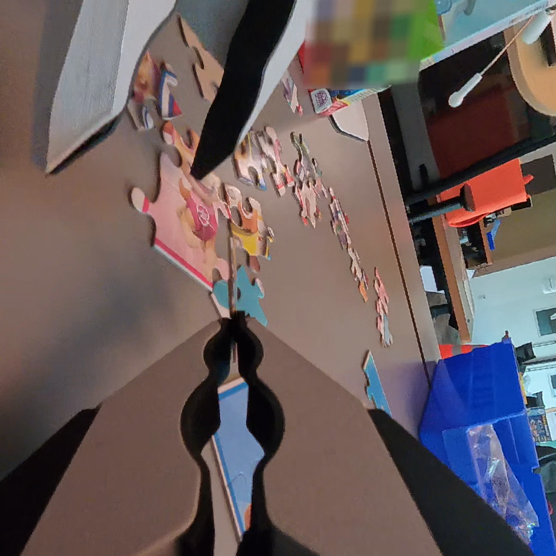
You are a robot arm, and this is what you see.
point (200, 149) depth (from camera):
19.1 centimeters.
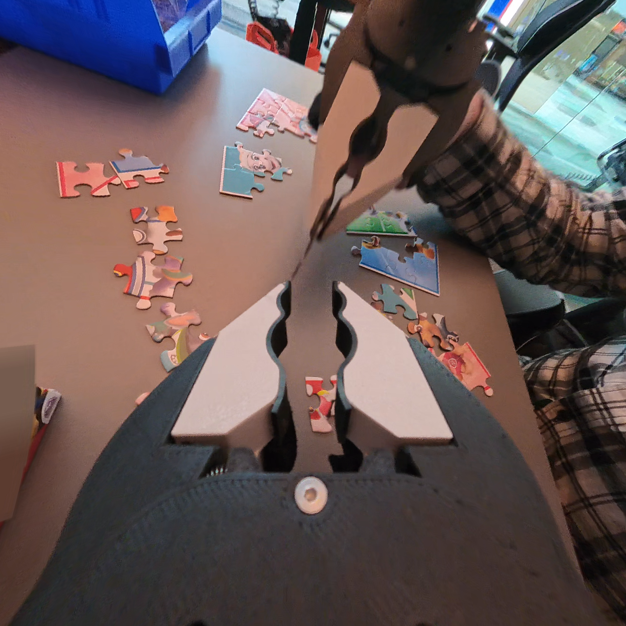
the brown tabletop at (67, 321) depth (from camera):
17.2 centimeters.
